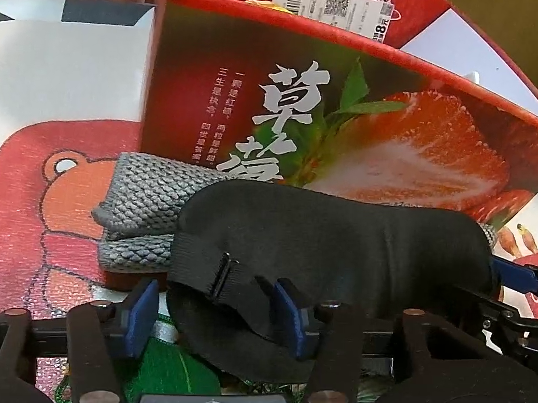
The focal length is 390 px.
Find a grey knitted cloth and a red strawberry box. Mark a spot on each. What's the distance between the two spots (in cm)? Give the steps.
Grey knitted cloth: at (147, 194), depth ~ 16.7 cm
Red strawberry box: at (426, 115), depth ~ 17.2 cm
Offset in the image plane ~ 14.1 cm
Depth offset = 17.2 - 16.7 = 0.5 cm
Straight-line distance = sqrt(offset in the image plane**2 + depth offset**2) = sqrt(14.1**2 + 0.5**2) = 14.1 cm
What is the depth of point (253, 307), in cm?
14.0
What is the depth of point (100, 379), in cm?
6.5
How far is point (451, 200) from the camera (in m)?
0.230
